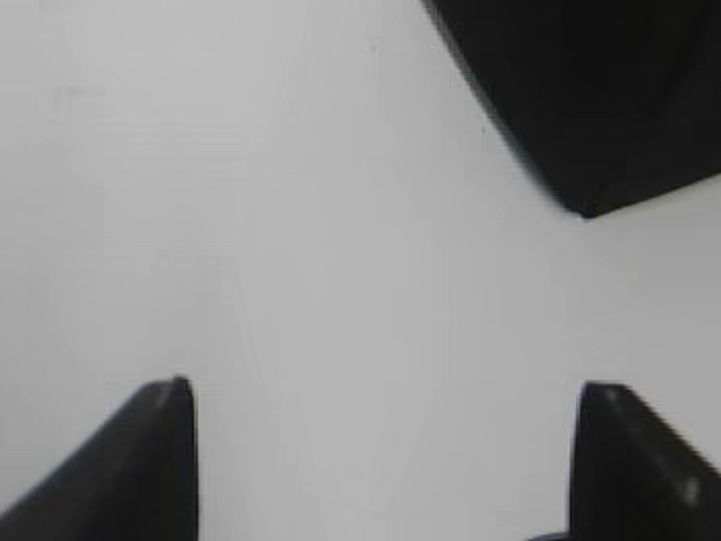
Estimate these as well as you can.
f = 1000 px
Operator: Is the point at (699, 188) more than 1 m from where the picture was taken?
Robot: no
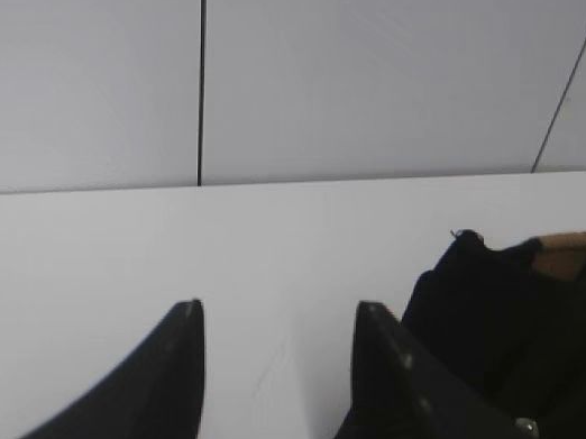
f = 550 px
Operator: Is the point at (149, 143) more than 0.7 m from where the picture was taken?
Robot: no
